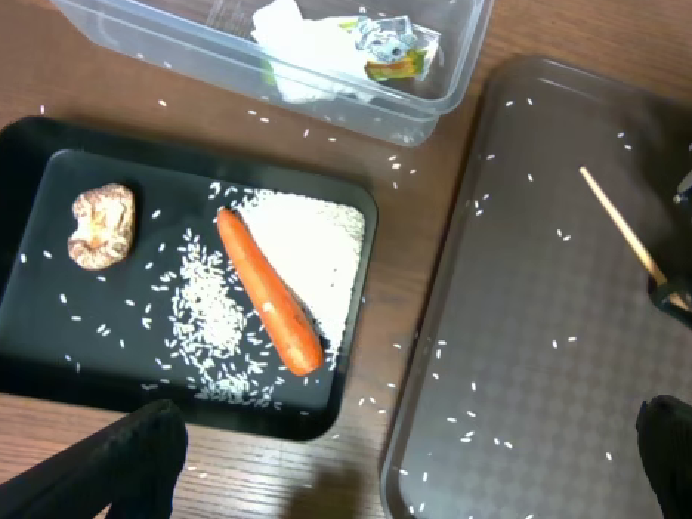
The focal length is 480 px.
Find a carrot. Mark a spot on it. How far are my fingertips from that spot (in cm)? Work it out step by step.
Where the fingertips would meet: pixel (408, 423), depth ≈ 9.5 cm
Carrot: pixel (283, 317), depth ≈ 34.8 cm
Forward = object depth - fingertip depth = 34.8 - 9.5 = 25.3 cm
Right of the fingertips ≈ -9.3 cm
Down from the fingertips ≈ 1.2 cm
Total distance = √(forward² + right² + down²) = √(25.3² + (-9.3)² + 1.2²) = 27.0 cm
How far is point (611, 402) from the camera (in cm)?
39.0
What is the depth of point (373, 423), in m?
0.368
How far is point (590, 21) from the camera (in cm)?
44.9
